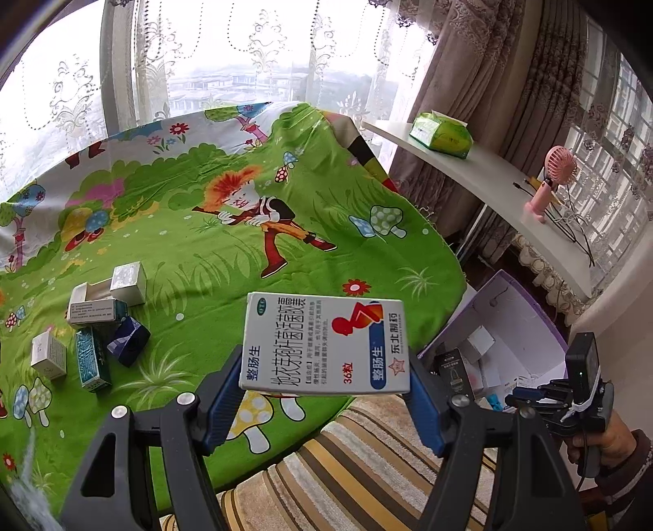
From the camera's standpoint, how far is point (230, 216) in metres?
0.38

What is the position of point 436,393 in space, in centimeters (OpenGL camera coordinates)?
(4.1, -4.0, -7.6)

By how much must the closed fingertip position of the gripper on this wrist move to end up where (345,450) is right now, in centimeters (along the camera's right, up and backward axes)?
(1.7, -8.7, -2.2)

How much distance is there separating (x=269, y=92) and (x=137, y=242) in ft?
1.59

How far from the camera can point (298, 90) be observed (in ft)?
1.71

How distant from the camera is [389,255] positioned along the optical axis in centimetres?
33.8

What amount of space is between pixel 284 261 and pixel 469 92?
0.95m

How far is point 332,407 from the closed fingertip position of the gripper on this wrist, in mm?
122

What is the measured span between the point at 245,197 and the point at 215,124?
0.24m

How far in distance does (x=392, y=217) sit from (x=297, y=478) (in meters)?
0.36

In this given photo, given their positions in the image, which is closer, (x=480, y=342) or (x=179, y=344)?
(x=179, y=344)

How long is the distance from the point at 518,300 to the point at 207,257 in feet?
1.76

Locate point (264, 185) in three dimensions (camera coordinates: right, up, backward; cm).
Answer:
(-10.1, 17.1, -41.3)

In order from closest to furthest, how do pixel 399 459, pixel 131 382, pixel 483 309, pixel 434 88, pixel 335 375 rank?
pixel 335 375
pixel 399 459
pixel 131 382
pixel 483 309
pixel 434 88

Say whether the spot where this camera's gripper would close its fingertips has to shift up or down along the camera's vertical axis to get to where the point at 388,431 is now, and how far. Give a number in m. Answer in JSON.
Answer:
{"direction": "down", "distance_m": 0.076}

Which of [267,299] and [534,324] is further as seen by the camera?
[534,324]

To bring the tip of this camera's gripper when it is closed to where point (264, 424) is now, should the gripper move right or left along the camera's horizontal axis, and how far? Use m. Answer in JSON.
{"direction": "left", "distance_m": 0.052}

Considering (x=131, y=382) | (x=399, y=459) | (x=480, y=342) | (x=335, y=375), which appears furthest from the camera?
(x=480, y=342)

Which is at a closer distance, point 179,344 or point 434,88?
point 179,344

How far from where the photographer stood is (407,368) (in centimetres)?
9.1

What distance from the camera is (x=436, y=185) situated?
1011 mm

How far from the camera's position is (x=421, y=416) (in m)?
0.08

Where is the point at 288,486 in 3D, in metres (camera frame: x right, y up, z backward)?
(-0.024, -0.143, -0.132)

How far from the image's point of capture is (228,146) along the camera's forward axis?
447 millimetres

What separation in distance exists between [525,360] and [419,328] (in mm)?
340

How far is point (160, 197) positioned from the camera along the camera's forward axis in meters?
0.38

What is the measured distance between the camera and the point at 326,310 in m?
0.10
